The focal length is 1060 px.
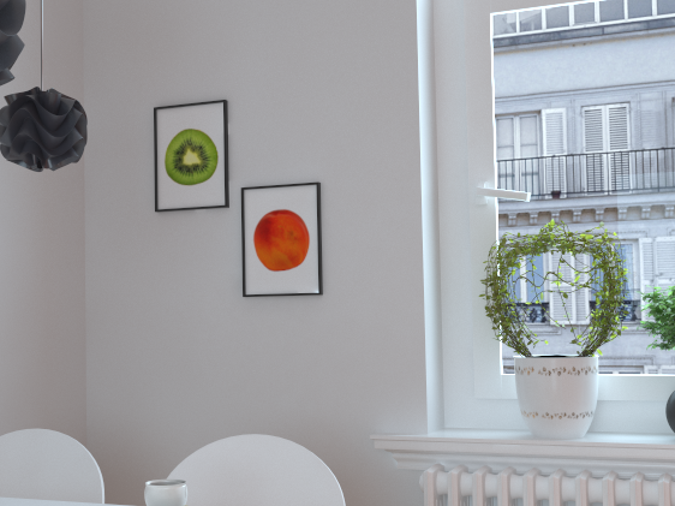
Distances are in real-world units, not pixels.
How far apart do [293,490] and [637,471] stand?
0.94 meters

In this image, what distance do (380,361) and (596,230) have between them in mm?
689

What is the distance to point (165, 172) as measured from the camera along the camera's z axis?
3.23 meters

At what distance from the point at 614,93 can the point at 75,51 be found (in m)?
1.63

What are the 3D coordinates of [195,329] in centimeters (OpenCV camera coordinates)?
(-43, 23, 318)

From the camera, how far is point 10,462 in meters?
2.52

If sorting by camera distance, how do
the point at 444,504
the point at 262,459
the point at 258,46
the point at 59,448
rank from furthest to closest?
the point at 258,46 → the point at 444,504 → the point at 59,448 → the point at 262,459

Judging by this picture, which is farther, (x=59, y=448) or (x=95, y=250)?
(x=95, y=250)

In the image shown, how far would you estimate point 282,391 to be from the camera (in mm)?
3070

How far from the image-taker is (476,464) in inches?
113

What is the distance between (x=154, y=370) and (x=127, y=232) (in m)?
0.44

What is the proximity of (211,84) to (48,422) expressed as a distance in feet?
3.68

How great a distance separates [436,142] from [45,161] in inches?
56.1

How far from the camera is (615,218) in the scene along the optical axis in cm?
294

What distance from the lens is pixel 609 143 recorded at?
2957 millimetres

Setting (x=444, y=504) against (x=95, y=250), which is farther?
(x=95, y=250)

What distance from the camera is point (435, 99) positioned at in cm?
314

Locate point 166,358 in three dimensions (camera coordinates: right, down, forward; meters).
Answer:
(-0.52, 0.32, 3.21)

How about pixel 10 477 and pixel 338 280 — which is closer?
pixel 10 477

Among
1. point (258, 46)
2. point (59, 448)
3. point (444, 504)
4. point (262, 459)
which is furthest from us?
point (258, 46)

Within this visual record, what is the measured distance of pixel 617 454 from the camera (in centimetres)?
269

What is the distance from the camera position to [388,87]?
3004 millimetres

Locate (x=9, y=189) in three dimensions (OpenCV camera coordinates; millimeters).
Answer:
(-934, -181, 2972)
